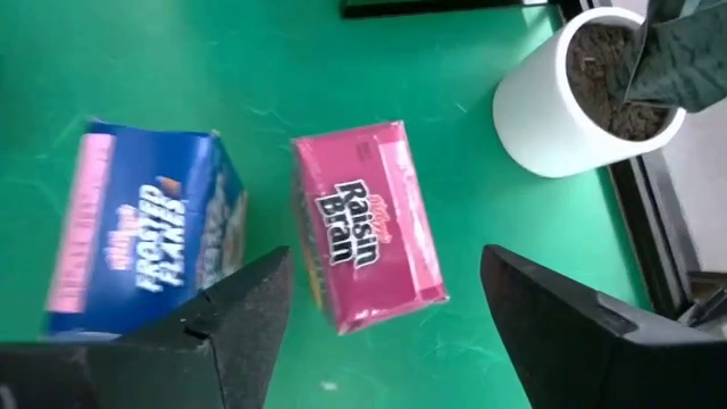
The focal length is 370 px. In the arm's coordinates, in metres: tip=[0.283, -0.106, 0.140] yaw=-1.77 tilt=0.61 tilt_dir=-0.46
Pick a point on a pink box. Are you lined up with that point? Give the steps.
Pink box: at (366, 225)
Where the gripper would land, going straight down: (382, 269)
Offset right in the image ≈ -0.005 m
Offset up in the image ≈ 0.015 m
Image right, in the arm's axes = (cos(yaw), sin(yaw)) = (cos(-1.77), sin(-1.77)) = (-0.198, -0.980)
Image up, in the arm's axes = (-sin(yaw), cos(yaw)) = (0.980, -0.198)
Move = offset right * image right + offset up * image up = -0.005 * (-0.198, -0.980) + 0.015 * (0.980, -0.198) = (0.016, 0.002) m
New position = tip + move = (0.283, -0.106) + (0.016, 0.002) = (0.299, -0.104) m
Distance to move = sqrt(0.016^2 + 0.002^2) = 0.016 m
Lined up (within 0.02 m)? 0.016 < 0.02, so yes
